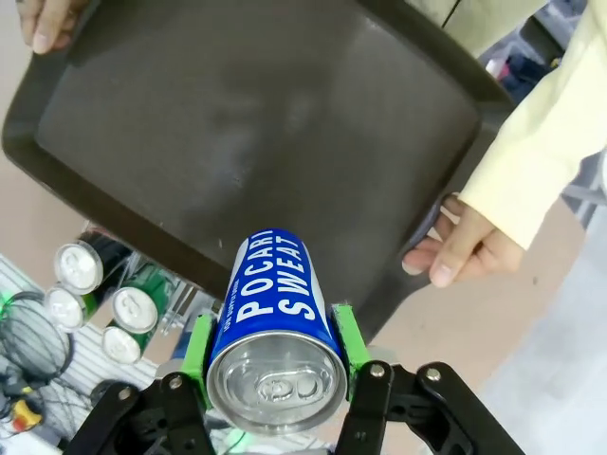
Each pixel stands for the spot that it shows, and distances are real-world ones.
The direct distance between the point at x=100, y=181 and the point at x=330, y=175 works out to 0.202 meters.
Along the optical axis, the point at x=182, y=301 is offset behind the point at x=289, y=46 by 0.197 meters.
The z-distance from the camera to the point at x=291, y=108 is 0.266 meters.
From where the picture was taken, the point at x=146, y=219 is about 0.274 meters away.
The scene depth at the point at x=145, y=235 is 0.257 meters.
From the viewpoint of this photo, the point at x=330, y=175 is 0.286 meters away.
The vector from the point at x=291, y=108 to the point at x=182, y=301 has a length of 0.311 meters.
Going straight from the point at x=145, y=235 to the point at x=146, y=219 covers 0.023 meters.
